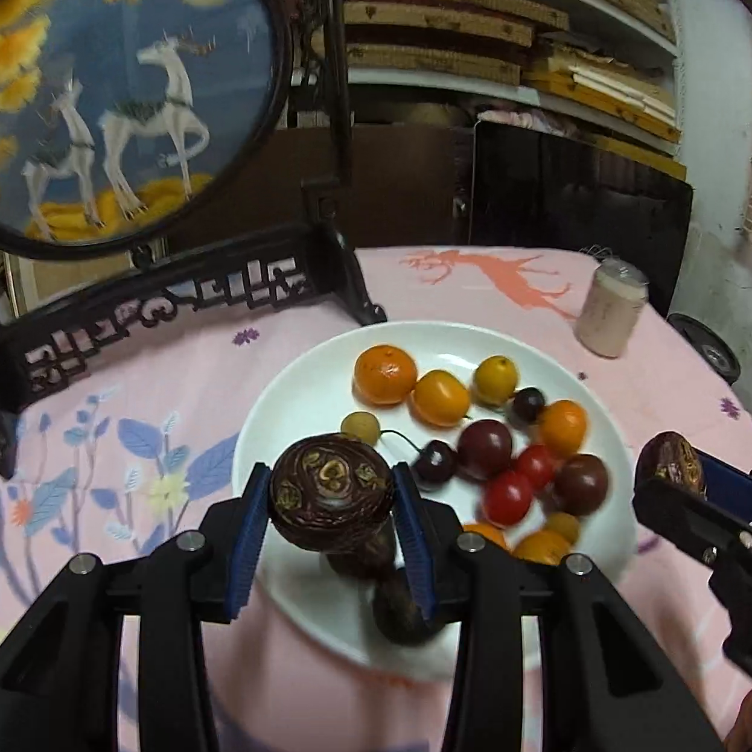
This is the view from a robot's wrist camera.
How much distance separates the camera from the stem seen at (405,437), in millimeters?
244 millimeters
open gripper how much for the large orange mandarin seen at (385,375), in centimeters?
4.6 centimeters
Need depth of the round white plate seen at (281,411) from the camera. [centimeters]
24.2 centimeters
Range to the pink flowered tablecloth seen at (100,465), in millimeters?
234 millimeters
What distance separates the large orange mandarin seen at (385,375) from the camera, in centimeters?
25.1 centimeters
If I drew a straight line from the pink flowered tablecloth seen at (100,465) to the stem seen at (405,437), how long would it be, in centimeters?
22.4 centimeters
